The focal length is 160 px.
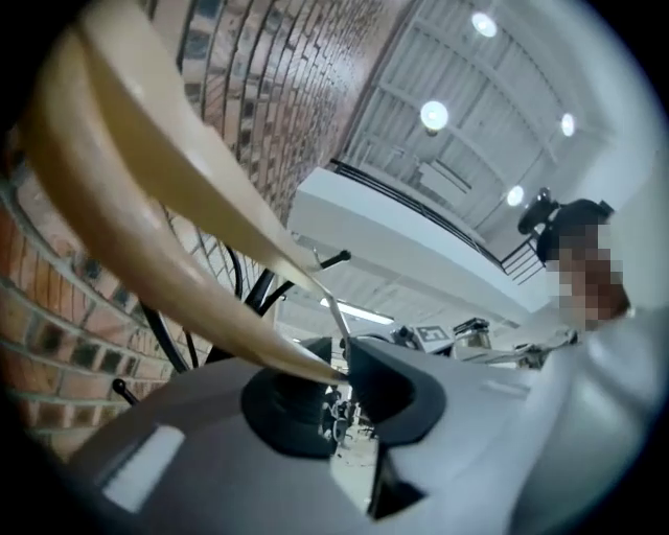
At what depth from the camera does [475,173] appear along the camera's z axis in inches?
113.99

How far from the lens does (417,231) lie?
51.68 inches

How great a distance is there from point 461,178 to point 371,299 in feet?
12.38

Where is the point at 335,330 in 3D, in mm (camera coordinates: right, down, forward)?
(-90, 1917, 4201)

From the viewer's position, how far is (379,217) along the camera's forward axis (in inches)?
47.12

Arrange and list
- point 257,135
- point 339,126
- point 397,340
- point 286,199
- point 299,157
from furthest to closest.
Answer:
point 339,126
point 286,199
point 299,157
point 257,135
point 397,340

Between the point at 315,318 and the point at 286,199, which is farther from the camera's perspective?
the point at 315,318

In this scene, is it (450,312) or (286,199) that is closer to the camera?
(286,199)

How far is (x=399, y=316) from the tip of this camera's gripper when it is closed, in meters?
3.36

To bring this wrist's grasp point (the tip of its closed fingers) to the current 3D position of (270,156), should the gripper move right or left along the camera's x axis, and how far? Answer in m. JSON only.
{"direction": "left", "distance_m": 0.256}

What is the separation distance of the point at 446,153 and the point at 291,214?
156.18 inches

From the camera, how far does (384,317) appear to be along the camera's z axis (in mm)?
2235

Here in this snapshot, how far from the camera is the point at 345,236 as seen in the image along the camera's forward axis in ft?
4.21

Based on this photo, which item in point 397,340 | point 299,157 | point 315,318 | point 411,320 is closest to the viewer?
point 397,340

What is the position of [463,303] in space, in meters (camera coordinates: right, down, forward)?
(2.162, 0.712, 2.259)

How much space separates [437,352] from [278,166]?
0.81m

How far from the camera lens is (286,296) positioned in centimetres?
294.0

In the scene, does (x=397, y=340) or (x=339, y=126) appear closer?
(x=397, y=340)

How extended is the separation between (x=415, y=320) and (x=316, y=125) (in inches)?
142.09

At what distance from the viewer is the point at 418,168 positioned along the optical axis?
325.8cm

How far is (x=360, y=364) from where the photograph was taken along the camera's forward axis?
0.09m

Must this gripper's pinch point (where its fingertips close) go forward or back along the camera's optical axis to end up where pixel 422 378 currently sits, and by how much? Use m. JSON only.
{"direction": "back", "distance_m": 0.054}

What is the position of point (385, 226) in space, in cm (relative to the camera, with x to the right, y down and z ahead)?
(35.7, -27.6, 115.5)

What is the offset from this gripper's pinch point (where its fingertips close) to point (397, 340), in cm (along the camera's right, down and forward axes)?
(11.1, 10.2, 17.5)

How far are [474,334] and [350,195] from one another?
7.127ft

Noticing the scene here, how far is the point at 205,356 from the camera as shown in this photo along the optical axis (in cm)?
47.8

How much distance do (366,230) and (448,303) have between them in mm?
2159
